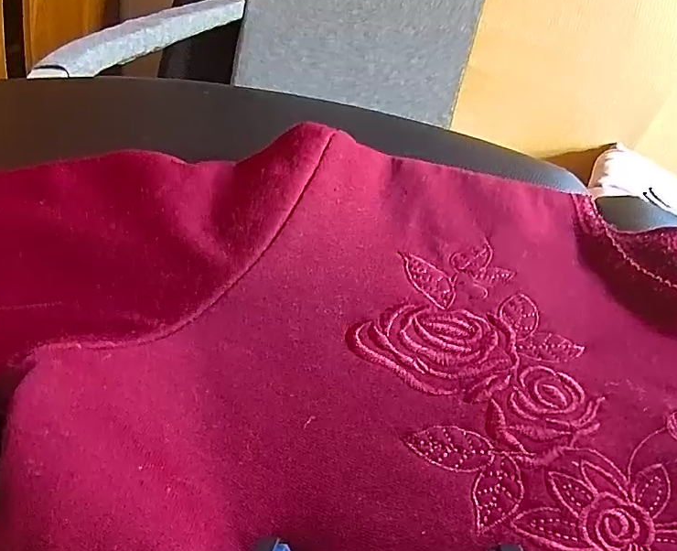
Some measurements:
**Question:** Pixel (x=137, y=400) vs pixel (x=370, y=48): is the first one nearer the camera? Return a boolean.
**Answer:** True

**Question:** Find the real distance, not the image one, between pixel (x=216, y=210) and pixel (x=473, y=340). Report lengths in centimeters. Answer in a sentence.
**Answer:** Pixel (x=216, y=210) and pixel (x=473, y=340) are 10.3 cm apart.

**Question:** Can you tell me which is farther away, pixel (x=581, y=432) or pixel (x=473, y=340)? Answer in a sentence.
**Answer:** Of pixel (x=581, y=432) and pixel (x=473, y=340), the more remote from the camera is pixel (x=473, y=340).

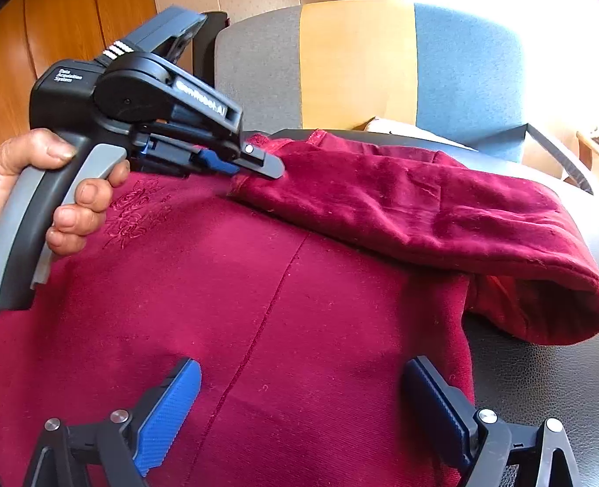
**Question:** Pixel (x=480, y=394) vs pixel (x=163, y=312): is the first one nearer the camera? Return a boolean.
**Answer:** True

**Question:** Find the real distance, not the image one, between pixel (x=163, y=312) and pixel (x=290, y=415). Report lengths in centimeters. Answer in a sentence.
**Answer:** Pixel (x=163, y=312) and pixel (x=290, y=415) are 9.3 cm apart.

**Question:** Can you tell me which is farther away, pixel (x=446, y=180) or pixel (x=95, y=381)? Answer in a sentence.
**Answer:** Of pixel (x=446, y=180) and pixel (x=95, y=381), the more remote from the camera is pixel (x=446, y=180).

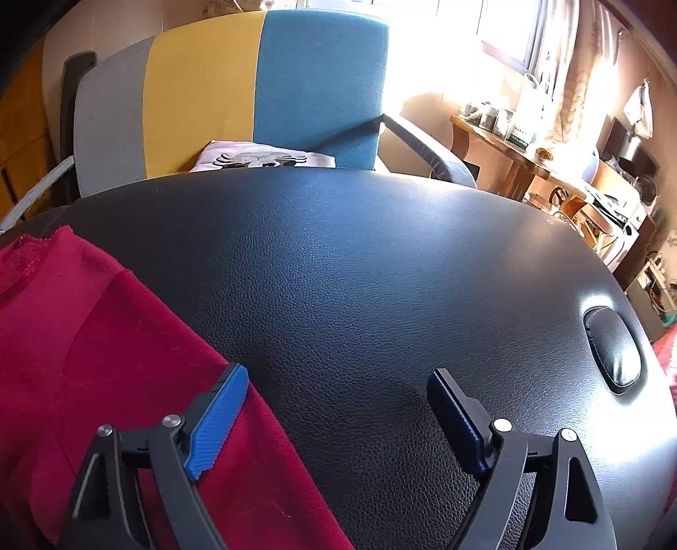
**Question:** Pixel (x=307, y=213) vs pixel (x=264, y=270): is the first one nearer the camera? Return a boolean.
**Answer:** False

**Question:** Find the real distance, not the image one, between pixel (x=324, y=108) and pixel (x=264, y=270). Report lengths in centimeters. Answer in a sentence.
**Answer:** Pixel (x=324, y=108) and pixel (x=264, y=270) are 67.1 cm apart.

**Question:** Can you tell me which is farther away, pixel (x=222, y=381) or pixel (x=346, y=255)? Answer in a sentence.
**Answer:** Of pixel (x=222, y=381) and pixel (x=346, y=255), the more remote from the camera is pixel (x=346, y=255).

